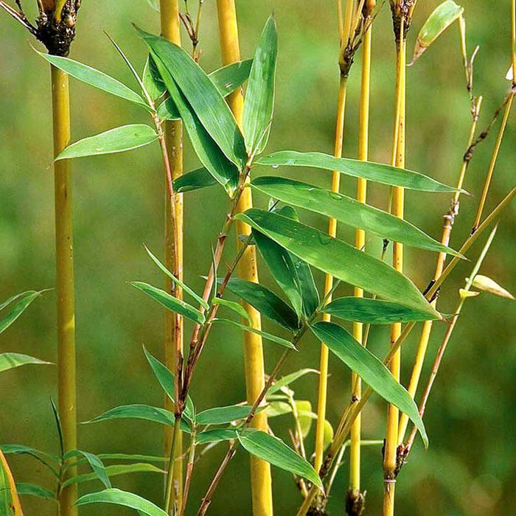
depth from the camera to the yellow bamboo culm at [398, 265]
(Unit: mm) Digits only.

772

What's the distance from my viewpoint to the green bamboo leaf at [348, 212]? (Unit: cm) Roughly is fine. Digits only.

62

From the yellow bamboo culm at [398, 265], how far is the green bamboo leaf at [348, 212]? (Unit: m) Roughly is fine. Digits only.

0.16

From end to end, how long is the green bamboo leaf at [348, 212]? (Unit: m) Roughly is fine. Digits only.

0.11

